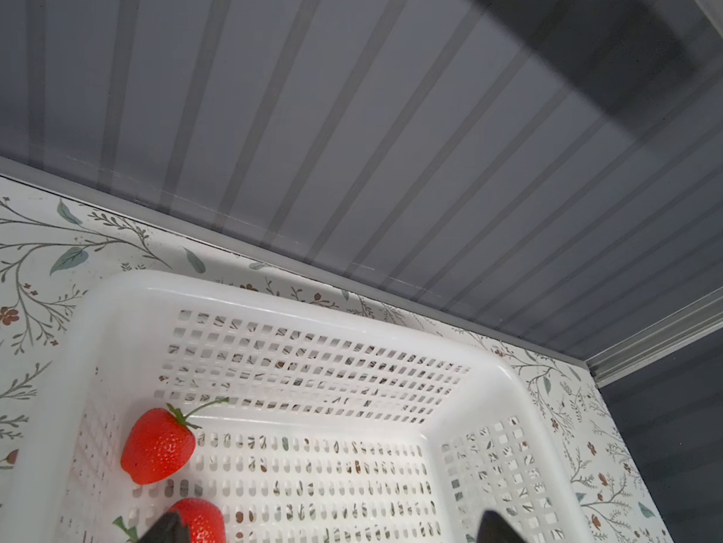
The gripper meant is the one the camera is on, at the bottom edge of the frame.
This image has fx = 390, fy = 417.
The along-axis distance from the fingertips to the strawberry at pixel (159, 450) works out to 4.6 inches.
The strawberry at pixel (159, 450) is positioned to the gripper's left.
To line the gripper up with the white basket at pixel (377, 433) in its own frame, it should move 1.8 inches right and 7.0 inches down.
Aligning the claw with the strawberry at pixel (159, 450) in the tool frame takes 4.1 inches left and 3.7 inches down.
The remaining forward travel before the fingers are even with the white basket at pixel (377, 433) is 8.6 inches.
